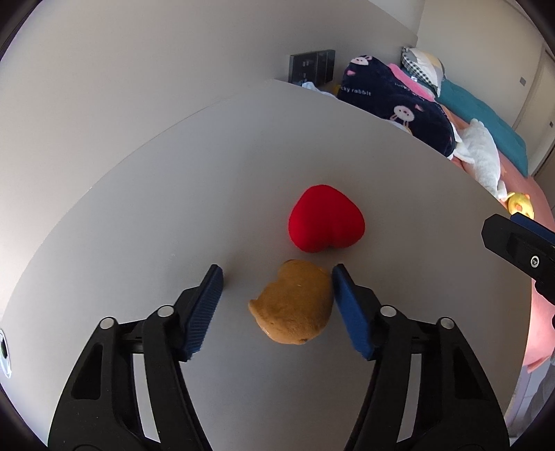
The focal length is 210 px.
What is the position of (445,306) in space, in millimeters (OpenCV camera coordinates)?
(123, 63, 113)

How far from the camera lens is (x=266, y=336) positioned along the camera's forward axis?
0.348 feet

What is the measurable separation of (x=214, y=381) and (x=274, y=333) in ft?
0.159

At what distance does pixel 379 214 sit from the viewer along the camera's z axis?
155 millimetres

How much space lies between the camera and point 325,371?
3.76 inches

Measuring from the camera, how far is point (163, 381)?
4.1 centimetres

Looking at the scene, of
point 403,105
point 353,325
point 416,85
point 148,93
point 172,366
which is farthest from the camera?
point 416,85

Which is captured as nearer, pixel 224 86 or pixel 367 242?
pixel 367 242

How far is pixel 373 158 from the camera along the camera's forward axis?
0.192m

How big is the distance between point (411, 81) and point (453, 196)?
0.431 m

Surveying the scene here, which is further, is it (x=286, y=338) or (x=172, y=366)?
(x=286, y=338)

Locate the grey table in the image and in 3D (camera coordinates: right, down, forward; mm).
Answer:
(138, 226), at (-107, 4, 139)

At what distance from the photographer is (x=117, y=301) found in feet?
0.349

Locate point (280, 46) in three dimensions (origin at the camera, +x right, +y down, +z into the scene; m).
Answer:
(0.004, -0.281, 0.260)

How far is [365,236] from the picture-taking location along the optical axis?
0.472 feet

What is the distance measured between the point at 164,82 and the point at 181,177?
0.378 ft

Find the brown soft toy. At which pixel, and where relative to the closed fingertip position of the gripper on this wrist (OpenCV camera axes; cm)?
(291, 305), offset (0.6, 0.4, -3.7)

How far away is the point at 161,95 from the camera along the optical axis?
175 mm

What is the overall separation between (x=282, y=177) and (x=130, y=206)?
0.131 m

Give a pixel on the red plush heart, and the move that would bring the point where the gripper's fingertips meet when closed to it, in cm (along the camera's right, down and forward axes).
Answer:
(326,219), offset (2.8, -3.6, -0.7)
